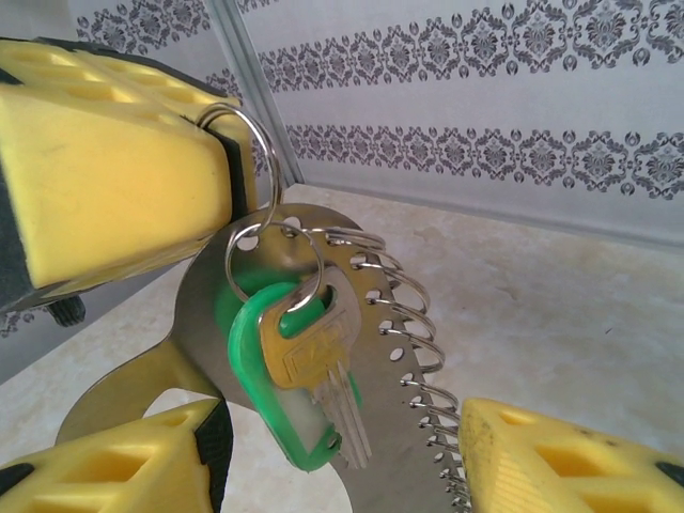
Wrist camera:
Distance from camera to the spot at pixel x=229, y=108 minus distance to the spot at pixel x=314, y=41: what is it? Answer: -54.0 cm
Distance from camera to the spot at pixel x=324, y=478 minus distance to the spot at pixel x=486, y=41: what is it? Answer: -12.2 cm
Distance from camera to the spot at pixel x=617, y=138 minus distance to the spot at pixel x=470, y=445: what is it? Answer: 33.5 cm
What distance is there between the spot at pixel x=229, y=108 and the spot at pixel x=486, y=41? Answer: 45.8 cm
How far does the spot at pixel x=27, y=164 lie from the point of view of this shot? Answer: 6.5 cm
